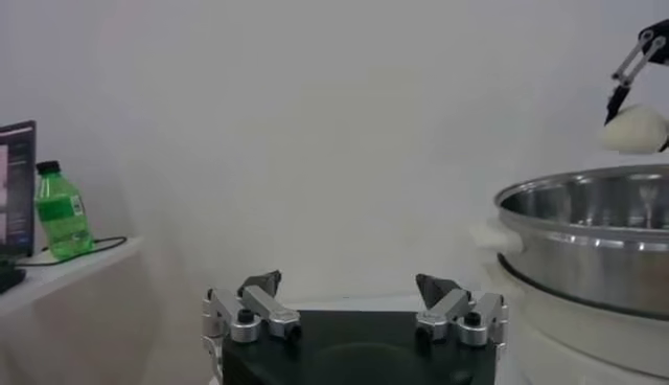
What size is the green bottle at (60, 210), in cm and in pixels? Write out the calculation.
Real span ≈ 17.0 cm
Opposite edges: (47, 161), (73, 255)
Apparent span = √((73 − 47)² + (255 − 161)²) = 98 px
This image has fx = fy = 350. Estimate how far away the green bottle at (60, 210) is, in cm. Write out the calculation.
Depth = focal length × real span ÷ apparent span = 350 × 17.0 ÷ 98 = 60.7 cm
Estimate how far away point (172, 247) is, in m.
0.80
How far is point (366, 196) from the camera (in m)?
0.68
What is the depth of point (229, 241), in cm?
76.2
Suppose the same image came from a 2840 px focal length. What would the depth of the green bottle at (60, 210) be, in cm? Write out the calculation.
Depth = focal length × real span ÷ apparent span = 2840 × 17.0 ÷ 98 = 492.7 cm
